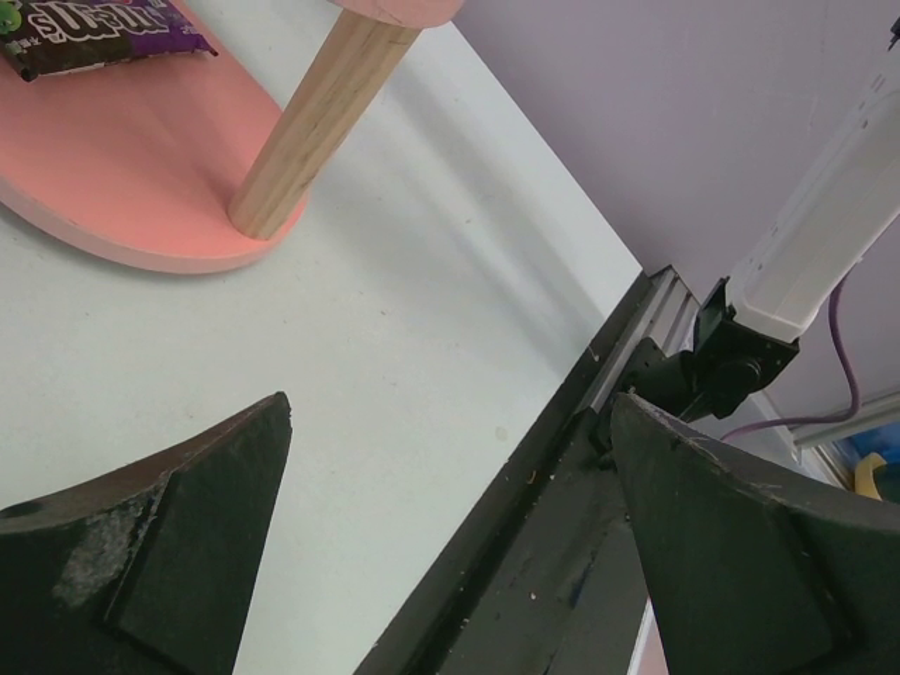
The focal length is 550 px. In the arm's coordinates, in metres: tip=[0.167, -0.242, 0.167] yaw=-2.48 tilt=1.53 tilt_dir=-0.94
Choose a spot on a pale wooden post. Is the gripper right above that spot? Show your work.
Pale wooden post: at (317, 120)
Going straight down, the gripper lands at: (238, 546)
Error right in the image: about -0.043 m, after correcting for the viewing angle (in raw pixels, the point is right of the landing spot)
Error up in the image: about 0.151 m
Image right, in the arm's axes = (cos(yaw), sin(yaw)) = (cos(-2.48), sin(-2.48)) = (-0.789, -0.614)
Image up, in the arm's axes = (-sin(yaw), cos(yaw)) = (0.614, -0.789)
Move = error right * image right + error up * image up = -0.043 * (-0.789, -0.614) + 0.151 * (0.614, -0.789) = (0.127, -0.093) m
Target = tip + move = (0.167, -0.242) + (0.127, -0.093) = (0.294, -0.335) m
Length of the move = sqrt(0.127^2 + (-0.093)^2) = 0.157 m
Lined up (within 0.02 m)? 0.157 >= 0.02, so no
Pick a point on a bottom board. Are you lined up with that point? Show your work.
Bottom board: at (127, 169)
Going straight down, the gripper lands at: (238, 546)
Error right in the image: about -0.107 m
Error up in the image: about 0.158 m
Image right, in the arm's axes = (cos(yaw), sin(yaw)) = (cos(-2.48), sin(-2.48)) = (-0.789, -0.614)
Image up, in the arm's axes = (-sin(yaw), cos(yaw)) = (0.614, -0.789)
Move = error right * image right + error up * image up = -0.107 * (-0.789, -0.614) + 0.158 * (0.614, -0.789) = (0.181, -0.059) m
Target = tip + move = (0.167, -0.242) + (0.181, -0.059) = (0.348, -0.301) m
Length of the move = sqrt(0.181^2 + (-0.059)^2) = 0.190 m
Lined up (within 0.02 m)? 0.190 >= 0.02, so no
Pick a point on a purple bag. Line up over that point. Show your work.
Purple bag: at (92, 28)
Going straight down, the gripper lands at: (238, 546)
Error right in the image: about -0.147 m
Error up in the image: about 0.220 m
Image right, in the arm's axes = (cos(yaw), sin(yaw)) = (cos(-2.48), sin(-2.48)) = (-0.789, -0.614)
Image up, in the arm's axes = (-sin(yaw), cos(yaw)) = (0.614, -0.789)
Move = error right * image right + error up * image up = -0.147 * (-0.789, -0.614) + 0.220 * (0.614, -0.789) = (0.251, -0.083) m
Target = tip + move = (0.167, -0.242) + (0.251, -0.083) = (0.418, -0.325) m
Length of the move = sqrt(0.251^2 + (-0.083)^2) = 0.264 m
Lined up before moving (within 0.02 m)? 0.264 >= 0.02, so no
